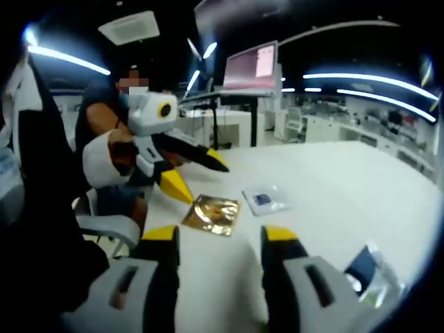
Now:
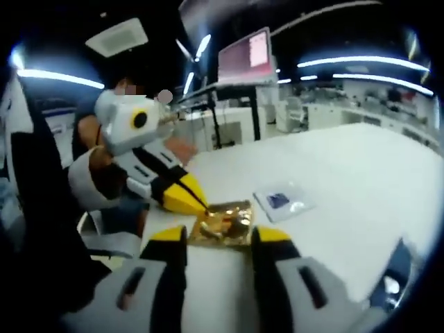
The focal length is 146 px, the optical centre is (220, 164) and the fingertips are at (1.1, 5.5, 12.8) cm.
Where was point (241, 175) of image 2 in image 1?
[233, 175]
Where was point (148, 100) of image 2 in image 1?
[171, 96]
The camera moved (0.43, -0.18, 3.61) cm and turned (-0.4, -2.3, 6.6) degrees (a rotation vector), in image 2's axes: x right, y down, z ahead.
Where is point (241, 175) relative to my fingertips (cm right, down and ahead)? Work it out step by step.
Match in image 1: (233, 175)
Lens distortion: small
Corrected for the turn = (233, 175) rotated by (0.4, 2.3, -6.6) degrees = (240, 172)
Disparity in y = 172 − 175 = -3 px, too small to triangulate
Estimated depth ≈ 23.8 cm
Right of the camera = (x − centre x) × depth ÷ focal length = (241 − 220) × 23.8 ÷ 146 = 3.4 cm
Down from the camera = (y − centre y) × depth ÷ focal length = (175 − 164) × 23.8 ÷ 146 = 1.8 cm
Offset = (right, down, depth) − fingertips = (3.4, 1.8, 23.8) − (1.1, 5.5, 12.8) = (2.3, -3.7, 11.0) cm
If I closed now, would that point be between the fingertips? no
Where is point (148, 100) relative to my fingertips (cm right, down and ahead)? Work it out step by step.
Match in image 1: (171, 96)
Lens distortion: too large to triangulate
Estimated depth ≈ 15.8 cm
Right of the camera ≈ -9.3 cm
Down from the camera ≈ -8.2 cm
Offset = (right, down, depth) − fingertips = (-9.3, -8.2, 15.8) − (1.1, 5.5, 12.8) = (-10.4, -13.7, 3.0) cm
If I closed now, would that point be between the fingertips? no
